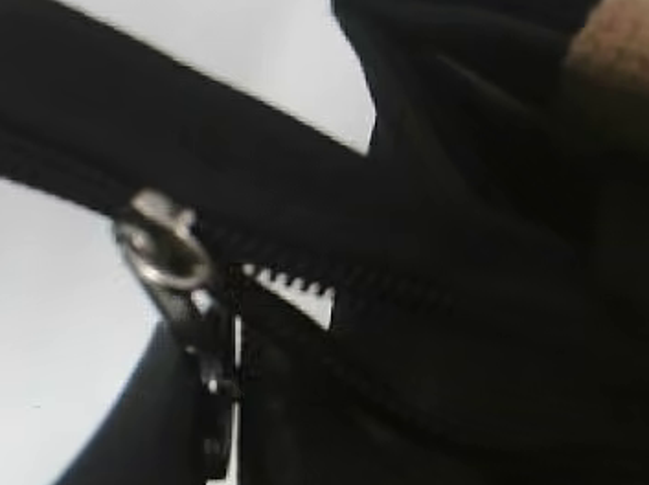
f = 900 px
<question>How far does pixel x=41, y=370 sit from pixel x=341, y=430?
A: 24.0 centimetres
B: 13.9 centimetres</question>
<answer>A</answer>
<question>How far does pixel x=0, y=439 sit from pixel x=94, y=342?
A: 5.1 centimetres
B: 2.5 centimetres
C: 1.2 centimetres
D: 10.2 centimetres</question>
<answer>A</answer>
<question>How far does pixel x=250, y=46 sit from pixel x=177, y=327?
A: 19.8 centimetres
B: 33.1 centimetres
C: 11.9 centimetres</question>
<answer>A</answer>
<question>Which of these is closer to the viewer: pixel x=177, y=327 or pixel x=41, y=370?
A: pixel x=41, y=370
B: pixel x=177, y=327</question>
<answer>B</answer>
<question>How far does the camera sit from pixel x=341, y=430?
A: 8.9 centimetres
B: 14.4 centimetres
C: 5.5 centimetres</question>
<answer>A</answer>
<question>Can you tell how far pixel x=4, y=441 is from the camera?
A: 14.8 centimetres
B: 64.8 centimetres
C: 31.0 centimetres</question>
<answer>C</answer>
